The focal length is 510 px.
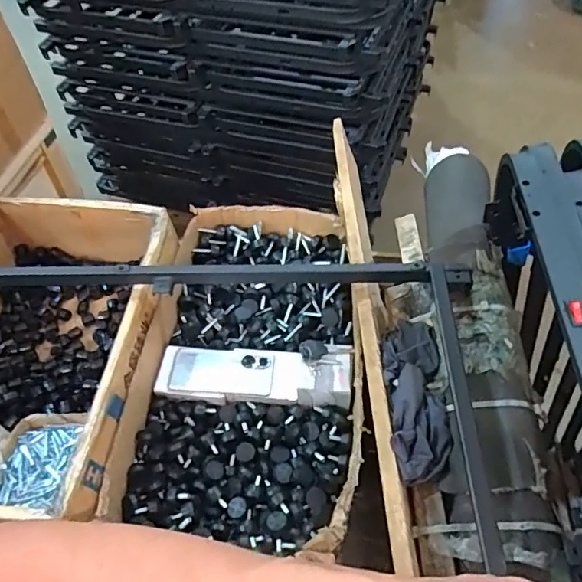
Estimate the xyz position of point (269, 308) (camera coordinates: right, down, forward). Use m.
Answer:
(-0.040, 0.032, 0.937)

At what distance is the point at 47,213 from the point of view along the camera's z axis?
938 millimetres

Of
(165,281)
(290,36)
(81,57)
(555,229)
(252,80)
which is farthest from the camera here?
(81,57)

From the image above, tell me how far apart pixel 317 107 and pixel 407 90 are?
46.8 cm

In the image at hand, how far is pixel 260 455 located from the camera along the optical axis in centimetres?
74.9

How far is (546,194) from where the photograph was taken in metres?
0.59

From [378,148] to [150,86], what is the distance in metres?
0.75

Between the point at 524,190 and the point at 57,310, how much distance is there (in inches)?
32.74

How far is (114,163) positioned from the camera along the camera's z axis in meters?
1.87

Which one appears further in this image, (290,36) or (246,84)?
(246,84)

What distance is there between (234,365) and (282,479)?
191mm

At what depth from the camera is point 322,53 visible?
4.081 ft

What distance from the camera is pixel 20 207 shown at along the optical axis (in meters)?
0.93

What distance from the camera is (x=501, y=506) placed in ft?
1.86

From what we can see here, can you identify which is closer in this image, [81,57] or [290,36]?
[290,36]

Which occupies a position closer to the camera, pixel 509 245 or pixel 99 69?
pixel 509 245

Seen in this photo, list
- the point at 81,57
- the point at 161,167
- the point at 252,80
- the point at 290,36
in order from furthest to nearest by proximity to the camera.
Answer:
the point at 161,167
the point at 81,57
the point at 252,80
the point at 290,36

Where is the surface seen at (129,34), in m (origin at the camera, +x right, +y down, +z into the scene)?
(-0.471, -0.748, 1.484)

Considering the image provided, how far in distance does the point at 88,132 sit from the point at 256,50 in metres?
0.77

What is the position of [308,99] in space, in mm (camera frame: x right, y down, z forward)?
(49, -521, 1381)

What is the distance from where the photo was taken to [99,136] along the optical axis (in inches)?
70.16

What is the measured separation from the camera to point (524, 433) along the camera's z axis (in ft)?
2.03

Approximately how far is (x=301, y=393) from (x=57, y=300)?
0.54 m
